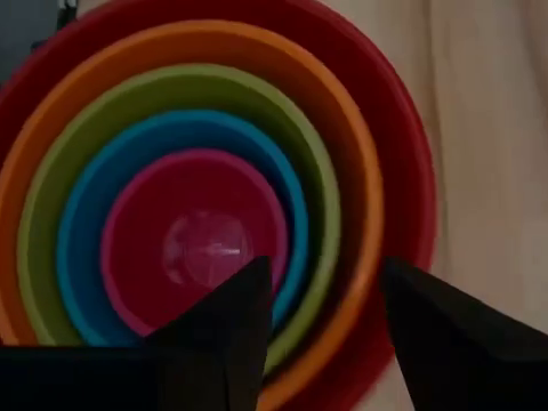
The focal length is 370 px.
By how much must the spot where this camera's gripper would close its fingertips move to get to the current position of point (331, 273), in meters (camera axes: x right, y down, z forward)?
(0.014, 0.014, 0.069)

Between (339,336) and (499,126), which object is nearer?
(339,336)

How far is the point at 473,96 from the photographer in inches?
10.77

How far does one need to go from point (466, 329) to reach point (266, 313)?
0.05 meters

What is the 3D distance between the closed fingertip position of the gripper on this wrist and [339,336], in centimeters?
6.6

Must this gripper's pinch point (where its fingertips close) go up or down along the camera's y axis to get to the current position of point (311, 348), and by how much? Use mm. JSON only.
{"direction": "down", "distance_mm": 45}

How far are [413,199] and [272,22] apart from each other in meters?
0.13

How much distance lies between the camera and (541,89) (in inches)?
10.43

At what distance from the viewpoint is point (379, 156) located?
7.11 inches

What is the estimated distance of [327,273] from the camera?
17.7 cm

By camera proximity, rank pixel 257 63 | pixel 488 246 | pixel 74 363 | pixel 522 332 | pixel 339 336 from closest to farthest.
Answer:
pixel 74 363 → pixel 522 332 → pixel 339 336 → pixel 257 63 → pixel 488 246

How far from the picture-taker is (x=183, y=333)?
0.06 meters

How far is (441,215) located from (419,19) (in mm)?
164

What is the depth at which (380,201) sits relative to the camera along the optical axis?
17.0cm

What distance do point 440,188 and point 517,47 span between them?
0.426ft

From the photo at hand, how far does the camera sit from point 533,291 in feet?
0.77

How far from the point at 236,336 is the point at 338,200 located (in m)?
0.13

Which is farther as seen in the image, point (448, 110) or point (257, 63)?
point (448, 110)

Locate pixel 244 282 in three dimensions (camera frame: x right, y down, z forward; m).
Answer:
(-0.007, 0.017, 0.084)

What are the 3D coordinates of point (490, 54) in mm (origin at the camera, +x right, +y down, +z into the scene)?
(167, -117, 279)

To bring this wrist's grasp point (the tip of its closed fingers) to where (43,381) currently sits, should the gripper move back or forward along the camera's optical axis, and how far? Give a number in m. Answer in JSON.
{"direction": "back", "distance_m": 0.072}

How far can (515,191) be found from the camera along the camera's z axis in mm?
252

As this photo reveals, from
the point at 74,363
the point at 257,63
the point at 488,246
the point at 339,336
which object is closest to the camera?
the point at 74,363

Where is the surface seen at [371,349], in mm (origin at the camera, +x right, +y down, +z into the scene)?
(41, 60, 153)

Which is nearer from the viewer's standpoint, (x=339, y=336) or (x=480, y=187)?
(x=339, y=336)

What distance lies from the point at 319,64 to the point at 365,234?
0.09m

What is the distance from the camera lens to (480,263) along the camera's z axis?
0.24 m
